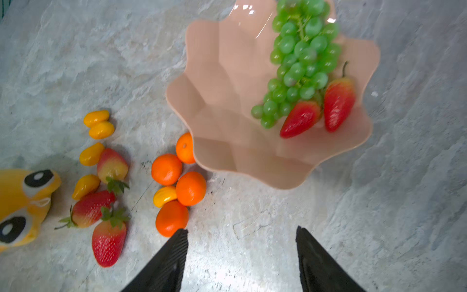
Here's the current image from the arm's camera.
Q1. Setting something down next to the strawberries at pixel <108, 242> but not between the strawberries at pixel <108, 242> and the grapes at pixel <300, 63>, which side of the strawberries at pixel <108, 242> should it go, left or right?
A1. left

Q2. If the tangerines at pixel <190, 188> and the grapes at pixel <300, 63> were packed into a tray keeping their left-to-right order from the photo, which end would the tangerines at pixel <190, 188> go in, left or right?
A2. left

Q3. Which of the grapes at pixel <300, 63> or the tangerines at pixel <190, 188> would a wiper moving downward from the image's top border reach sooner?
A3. the grapes

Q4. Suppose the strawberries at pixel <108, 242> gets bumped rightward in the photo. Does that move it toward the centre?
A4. yes

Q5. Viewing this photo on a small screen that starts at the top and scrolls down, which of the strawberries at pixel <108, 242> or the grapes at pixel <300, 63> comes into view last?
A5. the strawberries

